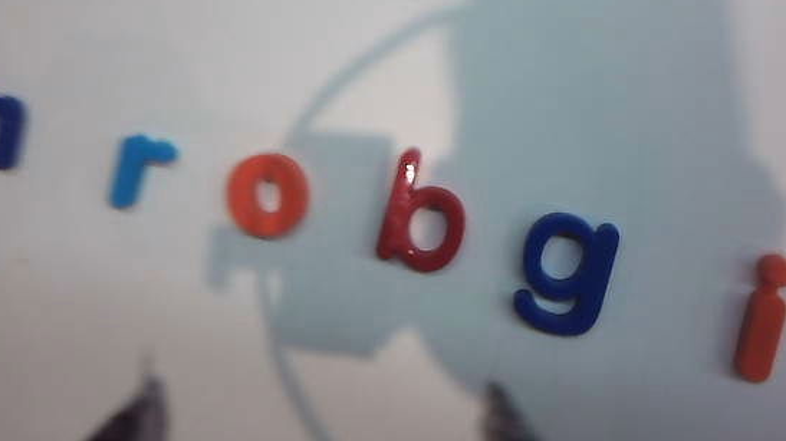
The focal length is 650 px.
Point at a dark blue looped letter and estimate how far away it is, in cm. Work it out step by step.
Pixel: (585, 286)
Edge pixels: (549, 332), (578, 217)
Size in the image = sqrt((578 - 549)**2 + (332 - 217)**2) = 119 px
True size ~ 3.3 cm
Distance = focal length * true size / size in the image = 650 * 3.3 / 119 = 18.0 cm
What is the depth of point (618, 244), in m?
0.173
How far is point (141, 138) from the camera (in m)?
0.199
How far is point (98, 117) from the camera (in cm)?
20.7
